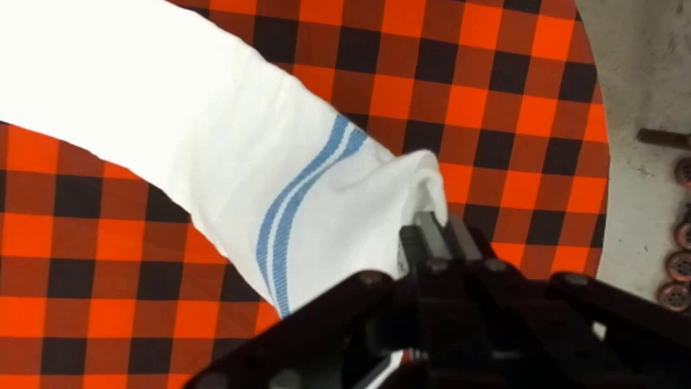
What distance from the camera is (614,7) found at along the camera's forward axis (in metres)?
1.201

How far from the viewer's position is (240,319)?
47.9 cm

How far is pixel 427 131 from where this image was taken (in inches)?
18.69

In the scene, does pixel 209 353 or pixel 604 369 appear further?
pixel 209 353

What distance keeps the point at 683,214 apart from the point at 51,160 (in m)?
1.580

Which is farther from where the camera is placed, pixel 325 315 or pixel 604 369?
pixel 325 315

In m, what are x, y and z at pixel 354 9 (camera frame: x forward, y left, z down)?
(0.442, -0.008, -0.176)

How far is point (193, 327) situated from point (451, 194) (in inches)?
11.70

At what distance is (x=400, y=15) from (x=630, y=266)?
129.0 centimetres

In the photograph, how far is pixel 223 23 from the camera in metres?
0.428

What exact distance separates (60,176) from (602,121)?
1.796 feet

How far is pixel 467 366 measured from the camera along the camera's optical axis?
85mm

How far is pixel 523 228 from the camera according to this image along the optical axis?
51.5cm

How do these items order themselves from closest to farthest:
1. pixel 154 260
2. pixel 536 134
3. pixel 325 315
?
1. pixel 325 315
2. pixel 154 260
3. pixel 536 134

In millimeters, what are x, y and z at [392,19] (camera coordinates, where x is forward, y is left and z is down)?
(449, -46, -169)

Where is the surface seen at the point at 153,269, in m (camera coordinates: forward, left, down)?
(0.456, 0.186, 0.073)

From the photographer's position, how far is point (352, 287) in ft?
0.384

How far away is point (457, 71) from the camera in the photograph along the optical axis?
46.8 cm

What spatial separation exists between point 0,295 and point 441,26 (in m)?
0.491

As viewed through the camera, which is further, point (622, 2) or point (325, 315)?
point (622, 2)

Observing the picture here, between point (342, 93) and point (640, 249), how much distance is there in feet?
4.270

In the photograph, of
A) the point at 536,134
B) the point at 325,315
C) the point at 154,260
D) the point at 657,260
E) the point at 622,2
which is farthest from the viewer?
the point at 657,260

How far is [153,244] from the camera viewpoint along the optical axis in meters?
0.452
